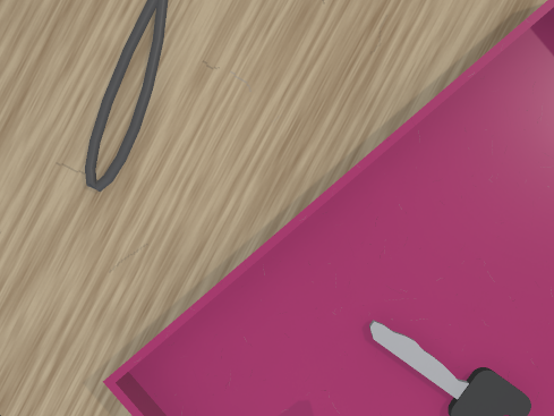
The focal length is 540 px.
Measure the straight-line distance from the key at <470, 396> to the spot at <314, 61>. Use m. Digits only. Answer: 0.110
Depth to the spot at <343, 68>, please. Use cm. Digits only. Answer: 16.4
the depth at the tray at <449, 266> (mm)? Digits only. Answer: 159
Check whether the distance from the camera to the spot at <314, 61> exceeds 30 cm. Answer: No
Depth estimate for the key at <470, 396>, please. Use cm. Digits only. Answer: 15.4
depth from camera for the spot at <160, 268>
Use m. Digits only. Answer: 0.165
